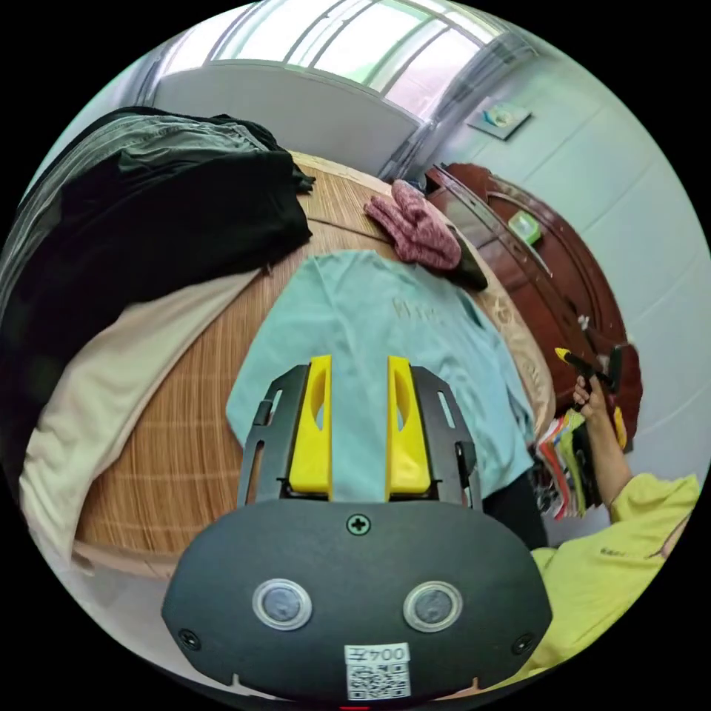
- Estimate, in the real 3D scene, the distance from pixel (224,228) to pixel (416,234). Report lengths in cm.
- 59.3 centimeters.
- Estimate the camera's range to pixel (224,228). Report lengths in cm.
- 31.7 centimeters.
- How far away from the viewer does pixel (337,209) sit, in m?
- 0.718 meters.
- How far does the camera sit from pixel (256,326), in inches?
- 14.4 inches.
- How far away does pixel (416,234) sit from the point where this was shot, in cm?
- 63.1 centimeters.
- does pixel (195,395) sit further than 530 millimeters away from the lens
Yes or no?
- No.
